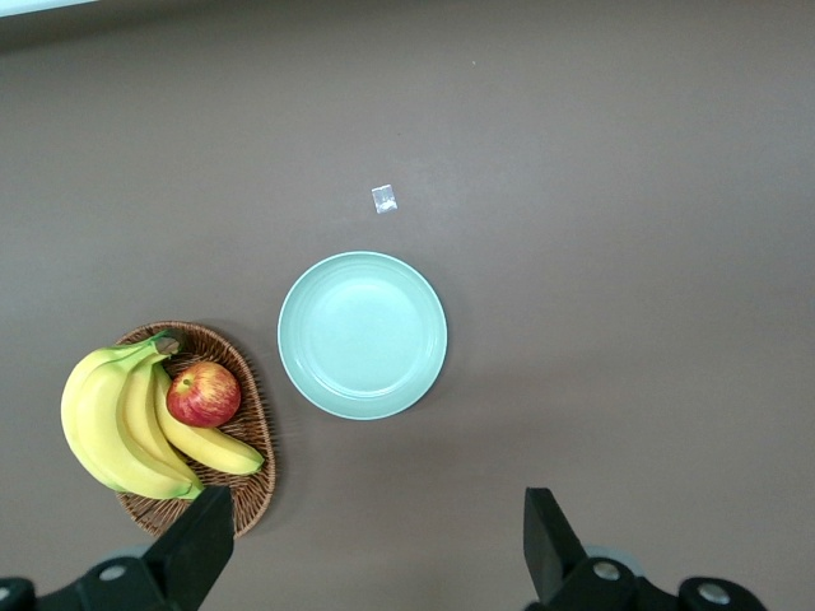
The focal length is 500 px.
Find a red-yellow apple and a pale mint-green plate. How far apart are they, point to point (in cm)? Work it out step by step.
Red-yellow apple: at (205, 393), depth ≈ 54.7 cm
Pale mint-green plate: at (361, 325), depth ≈ 59.3 cm
Gap in the image plane ≈ 18.5 cm
Depth gap = 59.3 - 54.7 = 4.6 cm
Straight-line distance = √(gap in the image plane² + depth gap²) = √(18.5² + 4.6²) = 19.1 cm
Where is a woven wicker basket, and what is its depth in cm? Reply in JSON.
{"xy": [205, 344], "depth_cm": 58.7}
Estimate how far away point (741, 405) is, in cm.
57.9
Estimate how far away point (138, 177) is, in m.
0.602
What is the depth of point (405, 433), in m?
0.605
